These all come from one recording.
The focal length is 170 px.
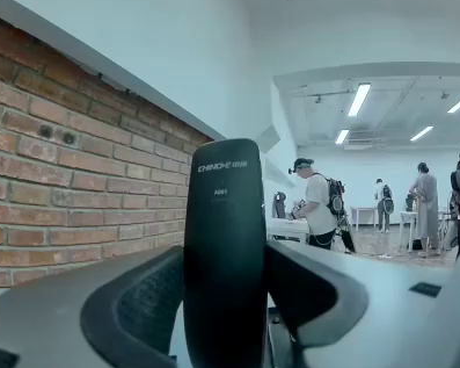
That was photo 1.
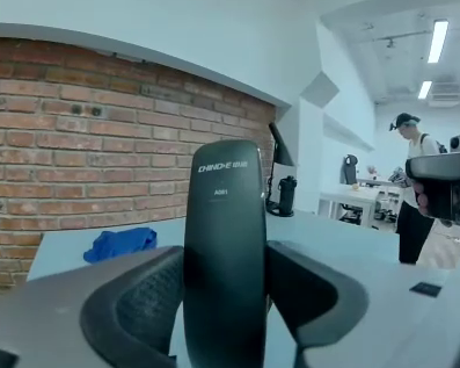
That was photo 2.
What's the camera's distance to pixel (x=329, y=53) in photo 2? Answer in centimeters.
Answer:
approx. 92.9 centimetres
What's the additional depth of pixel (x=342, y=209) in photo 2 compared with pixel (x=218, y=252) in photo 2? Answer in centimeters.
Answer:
approx. 263.7 centimetres
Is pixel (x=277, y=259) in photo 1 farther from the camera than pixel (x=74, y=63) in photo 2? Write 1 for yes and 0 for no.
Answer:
0
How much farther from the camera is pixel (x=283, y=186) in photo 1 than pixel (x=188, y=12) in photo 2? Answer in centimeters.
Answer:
347.2 centimetres
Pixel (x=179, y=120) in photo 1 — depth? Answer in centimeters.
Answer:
approx. 80.9 centimetres
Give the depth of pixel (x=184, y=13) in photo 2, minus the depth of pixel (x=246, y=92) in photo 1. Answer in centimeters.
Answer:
-80.3 centimetres
